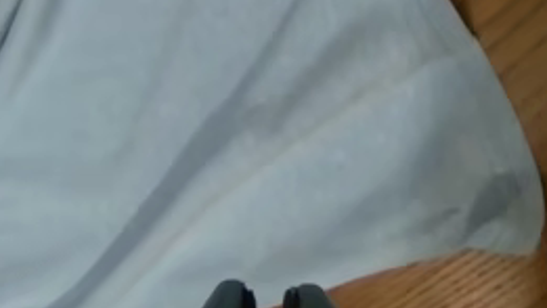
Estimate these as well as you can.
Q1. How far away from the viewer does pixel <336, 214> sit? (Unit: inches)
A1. Somewhere near 11.1 in.

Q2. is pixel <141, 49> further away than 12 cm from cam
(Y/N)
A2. Y

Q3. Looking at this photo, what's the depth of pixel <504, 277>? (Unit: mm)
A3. Around 277 mm.

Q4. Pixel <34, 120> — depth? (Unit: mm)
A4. Its depth is about 297 mm.

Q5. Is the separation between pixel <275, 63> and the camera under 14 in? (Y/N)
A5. Y

